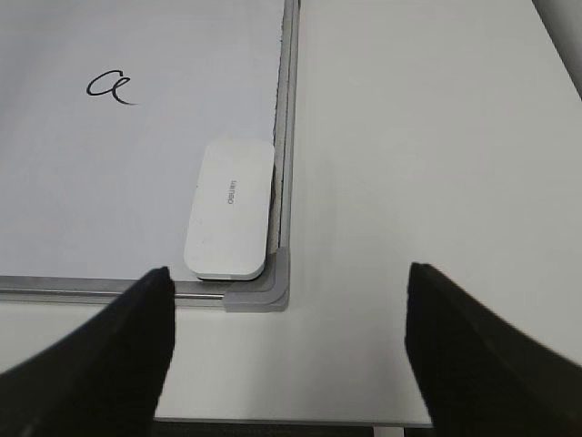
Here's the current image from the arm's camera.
ok so the spot at [287, 180] and the spot at [194, 293], which one is further away from the camera in this shot
=> Measured from the camera, the farther of the spot at [287, 180] and the spot at [194, 293] is the spot at [287, 180].
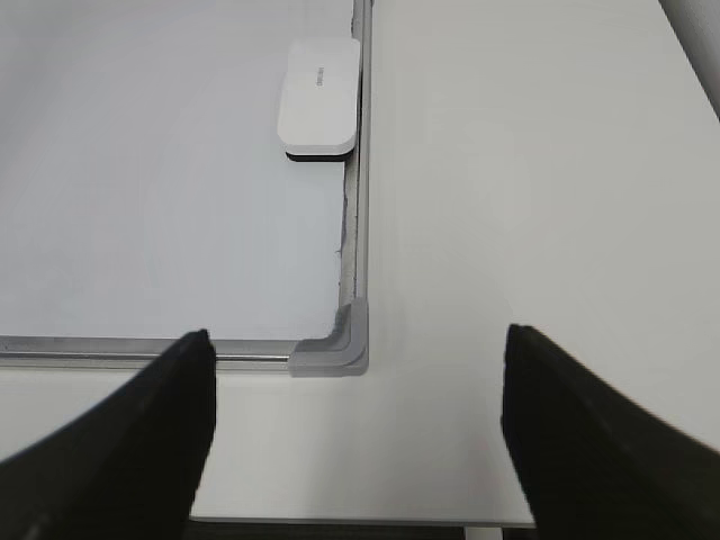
ok so the spot at [619, 143] and the spot at [120, 60], which one is further away from the camera in this shot
=> Measured from the camera, the farther of the spot at [619, 143] and the spot at [120, 60] is the spot at [120, 60].
